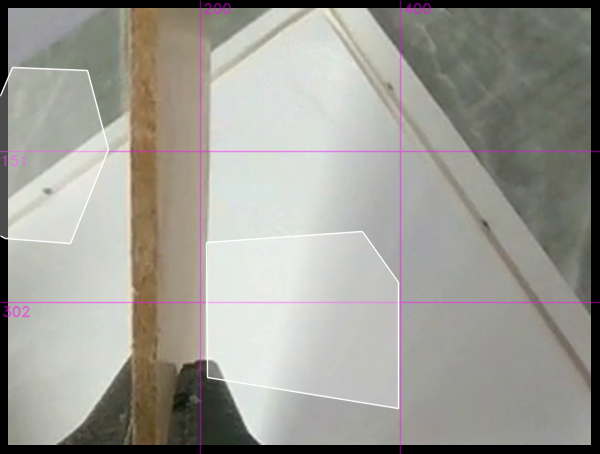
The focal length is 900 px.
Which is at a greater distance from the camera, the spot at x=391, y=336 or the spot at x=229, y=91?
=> The spot at x=229, y=91.
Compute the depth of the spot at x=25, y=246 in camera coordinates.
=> 23.7 inches.
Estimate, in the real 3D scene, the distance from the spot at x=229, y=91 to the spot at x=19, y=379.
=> 9.1 inches.
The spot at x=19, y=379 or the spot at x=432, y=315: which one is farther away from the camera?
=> The spot at x=19, y=379.
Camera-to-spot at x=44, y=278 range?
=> 23.1 inches.
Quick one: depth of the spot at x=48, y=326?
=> 22.5 inches.
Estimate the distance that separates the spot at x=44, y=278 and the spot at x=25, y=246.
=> 1.3 inches.
